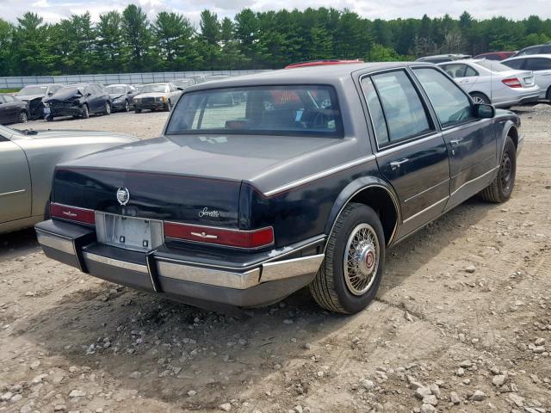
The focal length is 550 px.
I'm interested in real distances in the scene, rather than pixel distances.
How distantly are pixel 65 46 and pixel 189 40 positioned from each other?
1480cm

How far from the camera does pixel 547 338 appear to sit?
324cm

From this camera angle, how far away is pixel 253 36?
73250 millimetres

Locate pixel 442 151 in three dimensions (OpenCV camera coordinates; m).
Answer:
(1.34, -0.45, 4.45)

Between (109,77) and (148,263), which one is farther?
(109,77)

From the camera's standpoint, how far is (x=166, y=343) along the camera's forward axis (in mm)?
3471

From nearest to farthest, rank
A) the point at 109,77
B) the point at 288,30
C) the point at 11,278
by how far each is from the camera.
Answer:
the point at 11,278 < the point at 109,77 < the point at 288,30

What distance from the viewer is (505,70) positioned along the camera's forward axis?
1392cm

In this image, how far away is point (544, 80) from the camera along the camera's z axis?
1514cm

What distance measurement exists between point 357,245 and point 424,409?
1.18 m

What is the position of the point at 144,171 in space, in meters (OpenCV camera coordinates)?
(-0.77, -0.21, 3.25)

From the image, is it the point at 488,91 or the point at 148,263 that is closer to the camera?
the point at 148,263

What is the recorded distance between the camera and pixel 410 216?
13.5ft

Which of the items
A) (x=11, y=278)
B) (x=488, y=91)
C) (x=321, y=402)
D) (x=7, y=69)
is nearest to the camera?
(x=321, y=402)

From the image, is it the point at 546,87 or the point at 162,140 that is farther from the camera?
the point at 546,87

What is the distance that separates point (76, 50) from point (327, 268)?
64325 millimetres

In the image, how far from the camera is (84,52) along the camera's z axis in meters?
61.9

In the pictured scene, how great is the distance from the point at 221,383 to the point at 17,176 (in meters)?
3.50

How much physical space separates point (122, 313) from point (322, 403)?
179 centimetres

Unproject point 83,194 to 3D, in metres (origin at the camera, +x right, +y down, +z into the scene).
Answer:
(-1.23, -0.08, 3.54)

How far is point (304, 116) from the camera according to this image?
3840 millimetres

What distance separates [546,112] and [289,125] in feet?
40.8

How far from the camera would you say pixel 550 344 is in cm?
318
